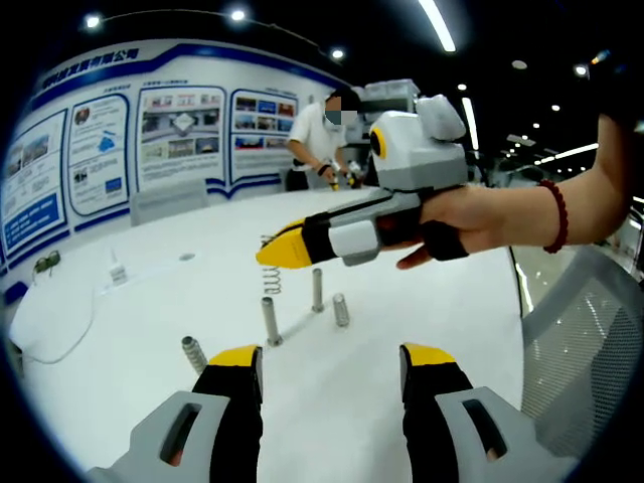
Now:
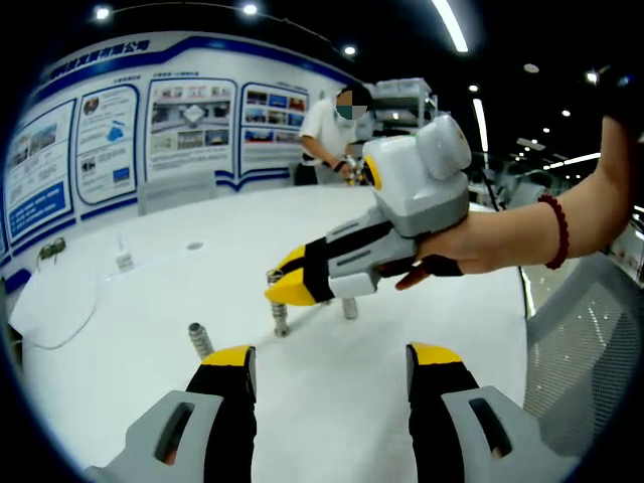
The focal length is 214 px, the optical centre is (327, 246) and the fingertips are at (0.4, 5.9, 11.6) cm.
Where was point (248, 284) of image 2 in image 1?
[240, 293]
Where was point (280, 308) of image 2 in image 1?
[272, 318]
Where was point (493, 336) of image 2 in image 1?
[488, 337]
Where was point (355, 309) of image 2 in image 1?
[347, 315]
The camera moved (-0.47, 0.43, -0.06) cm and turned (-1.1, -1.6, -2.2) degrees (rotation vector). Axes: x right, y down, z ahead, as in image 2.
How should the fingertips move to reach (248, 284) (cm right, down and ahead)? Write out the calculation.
Same point in image 1: (240, 293)
Lens distortion: small
Without the rotation = (240, 293) rotated by (1.1, 1.6, 2.2) degrees = (246, 285)
Parallax in x = 246 - 248 = -2 px, too small to triangulate
Depth by eye ≈ 29.9 cm
Right of the camera ≈ -11.7 cm
Down from the camera ≈ 5.5 cm
From the fingertips = (right, down, depth) - fingertips = (-11.7, 5.5, 29.9) - (0.4, 5.9, 11.6) = (-12.1, -0.4, 18.3) cm
Between the fingers? no
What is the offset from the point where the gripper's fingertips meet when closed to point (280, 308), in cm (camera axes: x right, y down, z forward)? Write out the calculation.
Same point in image 1: (272, 318)
Lens distortion: small
Without the rotation = (272, 318) rotated by (1.1, 1.6, 2.2) degrees = (276, 311)
Parallax in x = 276 - 280 = -4 px, too small to triangulate
Depth by eye ≈ 19.9 cm
Right of the camera ≈ -4.6 cm
Down from the camera ≈ 6.0 cm
From the fingertips = (right, down, depth) - fingertips = (-4.6, 6.0, 19.9) - (0.4, 5.9, 11.6) = (-5.0, 0.1, 8.3) cm
Between the fingers? no
